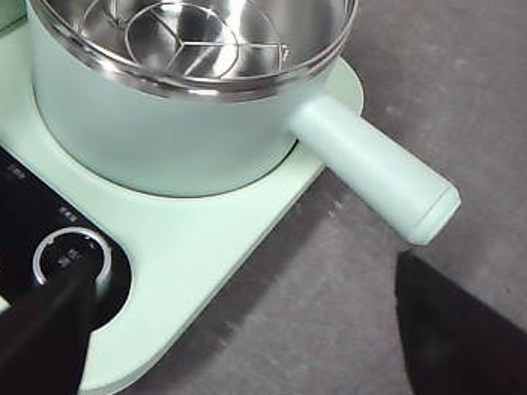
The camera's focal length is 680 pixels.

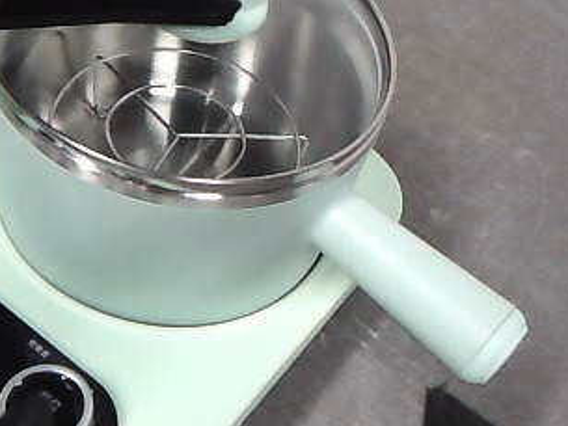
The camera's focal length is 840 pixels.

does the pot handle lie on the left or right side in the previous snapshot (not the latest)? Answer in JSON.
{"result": "right"}
